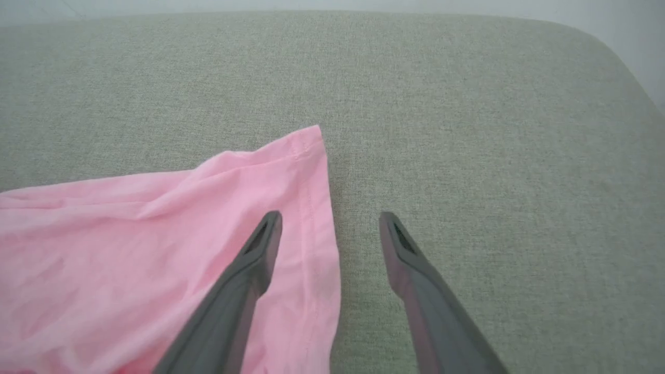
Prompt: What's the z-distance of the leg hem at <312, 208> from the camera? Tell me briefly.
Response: The distance between the lens and the leg hem at <312, 208> is 14.9cm.

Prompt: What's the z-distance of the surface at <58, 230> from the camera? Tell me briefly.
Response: The distance between the lens and the surface at <58, 230> is 14.3cm.

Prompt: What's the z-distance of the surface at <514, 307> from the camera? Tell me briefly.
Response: The distance between the lens and the surface at <514, 307> is 13.9cm.

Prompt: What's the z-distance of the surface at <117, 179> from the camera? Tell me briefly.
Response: The distance between the lens and the surface at <117, 179> is 16.1cm.

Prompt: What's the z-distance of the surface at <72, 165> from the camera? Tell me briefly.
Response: The distance between the lens and the surface at <72, 165> is 17.7cm.

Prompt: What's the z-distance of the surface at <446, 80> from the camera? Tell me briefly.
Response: The distance between the lens and the surface at <446, 80> is 22.3cm.

